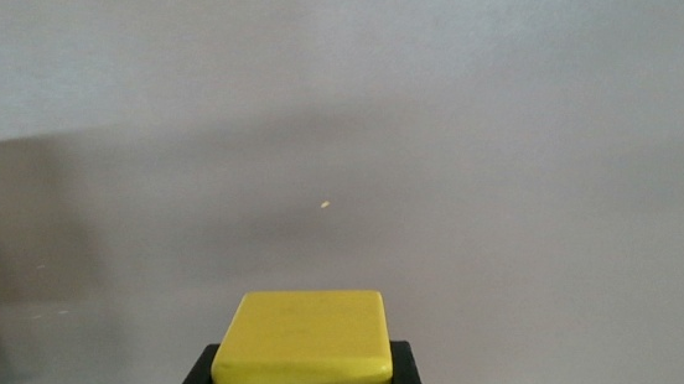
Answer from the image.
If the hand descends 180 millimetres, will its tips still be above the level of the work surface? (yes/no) yes
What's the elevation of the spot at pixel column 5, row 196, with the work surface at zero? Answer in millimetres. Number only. 0
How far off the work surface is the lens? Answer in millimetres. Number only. 421
